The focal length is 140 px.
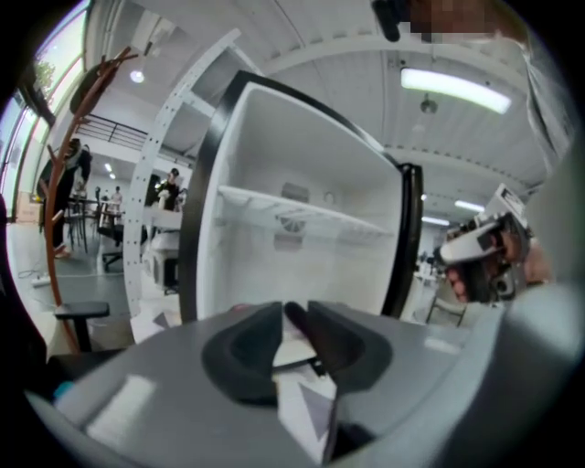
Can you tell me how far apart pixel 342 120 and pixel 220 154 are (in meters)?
0.20

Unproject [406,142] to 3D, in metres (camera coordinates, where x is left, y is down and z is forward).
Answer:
(-1.966, -1.616, 1.736)

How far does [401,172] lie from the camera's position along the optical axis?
278 millimetres

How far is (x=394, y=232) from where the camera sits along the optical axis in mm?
285

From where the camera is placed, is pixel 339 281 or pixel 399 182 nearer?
pixel 399 182

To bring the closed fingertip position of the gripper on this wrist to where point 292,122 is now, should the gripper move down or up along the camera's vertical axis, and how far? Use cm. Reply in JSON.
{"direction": "up", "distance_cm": 24.0}

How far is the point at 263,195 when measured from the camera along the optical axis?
5.93 inches

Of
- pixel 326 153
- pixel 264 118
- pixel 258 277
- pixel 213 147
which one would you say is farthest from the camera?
pixel 258 277

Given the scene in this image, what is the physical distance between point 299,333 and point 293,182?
0.38m

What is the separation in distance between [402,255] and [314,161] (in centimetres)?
30.9

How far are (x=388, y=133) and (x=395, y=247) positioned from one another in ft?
8.53

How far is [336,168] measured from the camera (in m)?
0.33

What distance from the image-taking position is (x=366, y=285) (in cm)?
33.2

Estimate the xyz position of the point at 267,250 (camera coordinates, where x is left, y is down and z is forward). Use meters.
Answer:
(0.072, 0.045, 0.367)

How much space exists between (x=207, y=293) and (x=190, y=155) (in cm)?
105.1

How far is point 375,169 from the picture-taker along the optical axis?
0.939ft

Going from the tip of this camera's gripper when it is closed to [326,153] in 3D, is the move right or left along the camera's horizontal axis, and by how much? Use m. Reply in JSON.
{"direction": "right", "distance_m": 0.064}

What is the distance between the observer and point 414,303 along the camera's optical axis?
275mm

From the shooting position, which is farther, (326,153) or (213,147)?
(326,153)

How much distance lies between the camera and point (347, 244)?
41.3 centimetres

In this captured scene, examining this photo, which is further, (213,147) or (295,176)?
(295,176)

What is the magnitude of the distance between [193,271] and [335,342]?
0.472ft

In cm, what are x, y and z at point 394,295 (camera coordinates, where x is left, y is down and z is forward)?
(-24.3, 14.9, 27.3)

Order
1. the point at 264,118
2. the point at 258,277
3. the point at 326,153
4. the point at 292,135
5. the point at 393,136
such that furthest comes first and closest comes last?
the point at 393,136
the point at 258,277
the point at 326,153
the point at 292,135
the point at 264,118

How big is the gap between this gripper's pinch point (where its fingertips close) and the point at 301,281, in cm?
32.0

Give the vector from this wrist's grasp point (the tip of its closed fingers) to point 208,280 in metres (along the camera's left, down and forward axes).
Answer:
(0.109, 0.001, 0.035)

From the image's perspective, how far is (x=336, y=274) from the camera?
437mm
